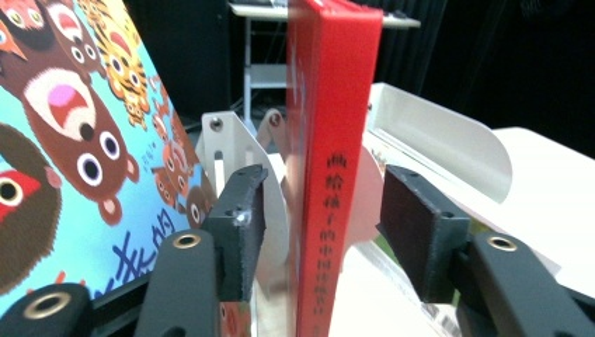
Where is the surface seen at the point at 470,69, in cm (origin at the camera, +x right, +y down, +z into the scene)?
(92.0, -51.9, 158.9)

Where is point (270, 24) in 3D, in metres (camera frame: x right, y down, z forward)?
(-0.171, -0.943, 1.991)

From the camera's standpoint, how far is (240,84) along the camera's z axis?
6.837 feet

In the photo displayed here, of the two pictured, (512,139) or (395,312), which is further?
(512,139)

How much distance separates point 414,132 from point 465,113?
66.33 inches

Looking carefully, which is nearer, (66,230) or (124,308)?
(124,308)

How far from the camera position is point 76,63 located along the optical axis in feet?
0.367

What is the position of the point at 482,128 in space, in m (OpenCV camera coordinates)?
(0.130, -0.028, 0.211)

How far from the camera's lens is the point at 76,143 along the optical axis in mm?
100

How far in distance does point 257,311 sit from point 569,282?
33.3cm

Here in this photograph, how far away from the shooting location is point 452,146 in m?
0.227

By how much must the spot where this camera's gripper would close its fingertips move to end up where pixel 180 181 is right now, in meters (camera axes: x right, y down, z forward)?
(-0.079, 0.002, 0.068)

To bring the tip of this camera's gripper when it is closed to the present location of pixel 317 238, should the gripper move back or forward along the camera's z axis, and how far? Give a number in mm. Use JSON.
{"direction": "back", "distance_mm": 45}

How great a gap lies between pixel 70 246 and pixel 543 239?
48.1cm

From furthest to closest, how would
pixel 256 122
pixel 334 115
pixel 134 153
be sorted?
pixel 256 122, pixel 134 153, pixel 334 115

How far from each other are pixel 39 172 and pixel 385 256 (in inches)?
12.19

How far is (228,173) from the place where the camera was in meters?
0.241

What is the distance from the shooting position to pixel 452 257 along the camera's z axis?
0.072 m

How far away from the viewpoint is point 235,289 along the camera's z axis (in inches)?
2.94

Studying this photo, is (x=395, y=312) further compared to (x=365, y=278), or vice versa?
(x=365, y=278)

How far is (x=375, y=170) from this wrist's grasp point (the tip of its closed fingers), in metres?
0.104

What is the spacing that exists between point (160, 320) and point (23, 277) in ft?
0.162

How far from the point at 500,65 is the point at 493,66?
33mm

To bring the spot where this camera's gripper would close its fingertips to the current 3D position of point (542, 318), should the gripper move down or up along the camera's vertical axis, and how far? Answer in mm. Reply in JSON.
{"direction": "down", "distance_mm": 17}

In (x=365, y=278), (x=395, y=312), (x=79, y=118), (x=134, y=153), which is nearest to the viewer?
(x=79, y=118)

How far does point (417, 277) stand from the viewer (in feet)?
0.259

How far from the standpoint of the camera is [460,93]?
5.447 feet
